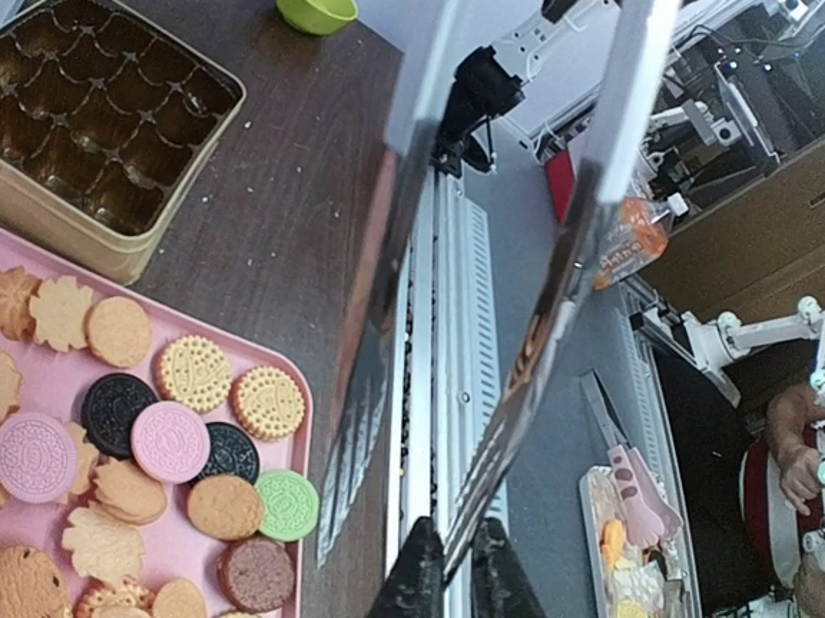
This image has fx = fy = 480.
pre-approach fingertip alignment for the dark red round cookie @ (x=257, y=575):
left 10.7 cm; down 14.2 cm
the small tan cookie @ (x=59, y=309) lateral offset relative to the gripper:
left 21.4 cm
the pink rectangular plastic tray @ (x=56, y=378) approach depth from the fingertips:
9.3 cm
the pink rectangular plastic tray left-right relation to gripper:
left
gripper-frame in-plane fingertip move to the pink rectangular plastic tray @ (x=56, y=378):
left 21.3 cm; down 3.7 cm
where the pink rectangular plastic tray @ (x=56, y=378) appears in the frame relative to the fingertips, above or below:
above
